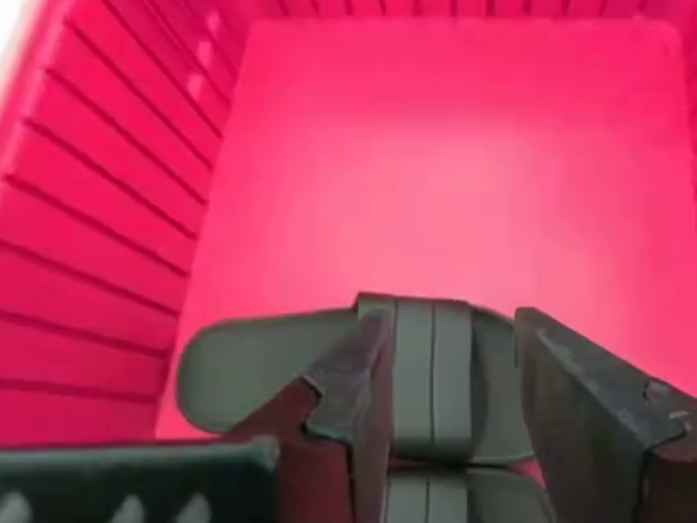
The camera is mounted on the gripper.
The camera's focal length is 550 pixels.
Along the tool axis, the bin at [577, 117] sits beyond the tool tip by 35.5 centimetres.
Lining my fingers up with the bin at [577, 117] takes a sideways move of 13.0 centimetres to the right.
